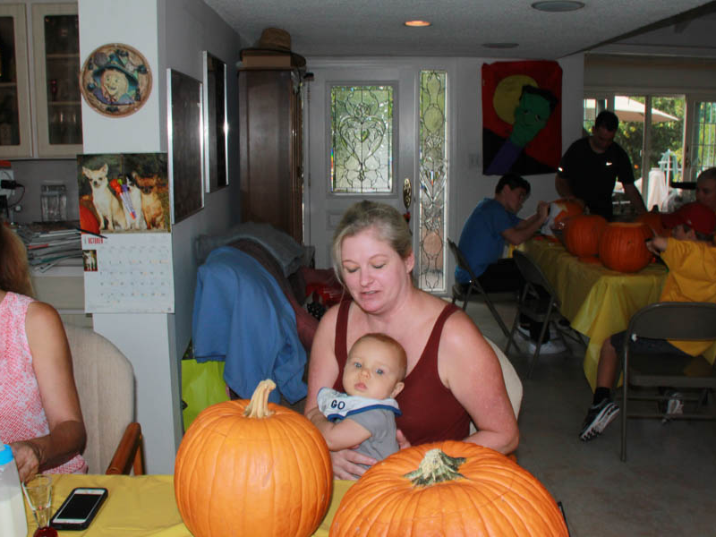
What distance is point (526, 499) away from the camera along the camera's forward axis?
37.0 inches

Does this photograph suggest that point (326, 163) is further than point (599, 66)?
No

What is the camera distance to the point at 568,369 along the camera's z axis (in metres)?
4.66

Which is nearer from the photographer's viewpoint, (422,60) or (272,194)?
(272,194)

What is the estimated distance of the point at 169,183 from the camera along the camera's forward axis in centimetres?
282

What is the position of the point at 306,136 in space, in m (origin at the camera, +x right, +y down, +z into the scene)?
(-0.50, -1.28, 6.43)

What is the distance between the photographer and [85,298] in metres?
2.81

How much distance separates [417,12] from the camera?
407 cm

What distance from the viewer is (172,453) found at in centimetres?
298

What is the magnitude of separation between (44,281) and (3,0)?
160 centimetres

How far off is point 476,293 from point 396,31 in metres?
2.36

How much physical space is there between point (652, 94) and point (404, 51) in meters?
4.63

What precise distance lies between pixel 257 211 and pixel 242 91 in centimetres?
76

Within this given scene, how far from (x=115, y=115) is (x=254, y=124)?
1.56 metres

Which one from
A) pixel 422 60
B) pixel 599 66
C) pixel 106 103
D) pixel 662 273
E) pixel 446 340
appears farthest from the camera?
pixel 599 66

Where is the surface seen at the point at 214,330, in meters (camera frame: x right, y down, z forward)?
(-0.62, 0.27, 2.86)

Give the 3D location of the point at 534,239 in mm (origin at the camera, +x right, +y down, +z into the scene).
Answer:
(1306, -215, 4894)

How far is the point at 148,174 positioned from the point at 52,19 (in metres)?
1.51

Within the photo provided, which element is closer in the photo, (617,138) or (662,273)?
(662,273)

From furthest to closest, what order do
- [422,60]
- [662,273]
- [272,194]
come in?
[422,60] > [272,194] > [662,273]

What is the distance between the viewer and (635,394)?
3.31 m

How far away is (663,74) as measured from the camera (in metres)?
8.82

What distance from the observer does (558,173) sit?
598 cm
